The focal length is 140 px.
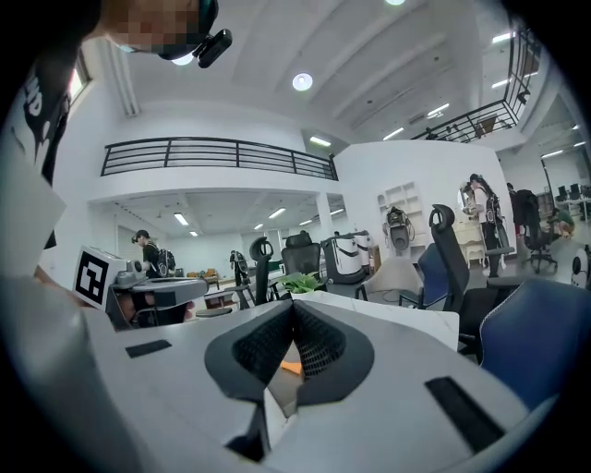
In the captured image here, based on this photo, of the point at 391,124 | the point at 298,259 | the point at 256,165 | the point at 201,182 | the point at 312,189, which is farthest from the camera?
the point at 391,124

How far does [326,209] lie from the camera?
3706 millimetres

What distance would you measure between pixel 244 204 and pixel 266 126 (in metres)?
2.433

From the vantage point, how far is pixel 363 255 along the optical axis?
9.888 ft

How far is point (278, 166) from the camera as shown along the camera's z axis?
3.405 meters

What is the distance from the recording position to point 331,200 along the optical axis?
4625 millimetres

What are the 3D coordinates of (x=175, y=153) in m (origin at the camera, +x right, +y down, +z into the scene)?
(-2.569, -1.698, 2.177)

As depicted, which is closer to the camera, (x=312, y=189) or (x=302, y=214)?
(x=312, y=189)

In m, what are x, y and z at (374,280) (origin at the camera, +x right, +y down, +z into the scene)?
(0.688, 0.415, 1.095)

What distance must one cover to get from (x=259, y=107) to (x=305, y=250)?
13.898 feet

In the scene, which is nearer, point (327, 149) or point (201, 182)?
point (201, 182)

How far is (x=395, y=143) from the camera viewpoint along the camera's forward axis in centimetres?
248.0

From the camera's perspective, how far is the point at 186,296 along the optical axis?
0.485 feet

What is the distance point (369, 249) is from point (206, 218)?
5.181 metres

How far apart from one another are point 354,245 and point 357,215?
44.83 inches

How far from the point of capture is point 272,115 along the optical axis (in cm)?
343.4

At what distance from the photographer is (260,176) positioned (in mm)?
2877
